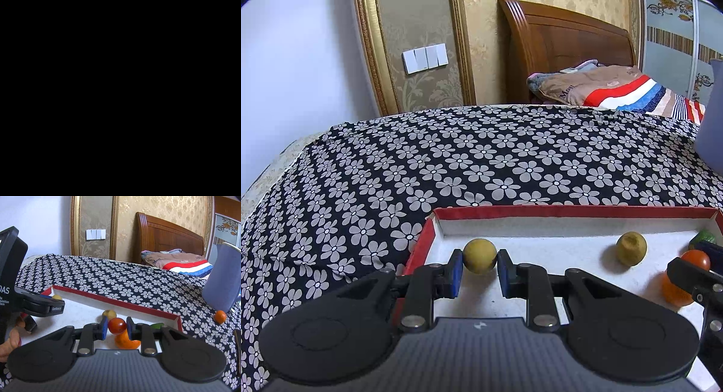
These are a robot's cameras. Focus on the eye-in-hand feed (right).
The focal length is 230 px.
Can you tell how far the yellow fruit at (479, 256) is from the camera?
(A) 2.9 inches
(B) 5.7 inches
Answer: B
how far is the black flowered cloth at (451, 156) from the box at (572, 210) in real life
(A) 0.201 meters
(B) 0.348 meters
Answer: A
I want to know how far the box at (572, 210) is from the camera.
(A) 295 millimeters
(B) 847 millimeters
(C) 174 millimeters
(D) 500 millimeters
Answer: C
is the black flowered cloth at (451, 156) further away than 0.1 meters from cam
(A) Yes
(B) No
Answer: A
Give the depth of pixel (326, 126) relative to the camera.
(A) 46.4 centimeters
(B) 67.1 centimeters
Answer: B
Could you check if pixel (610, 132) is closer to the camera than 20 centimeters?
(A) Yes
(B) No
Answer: B
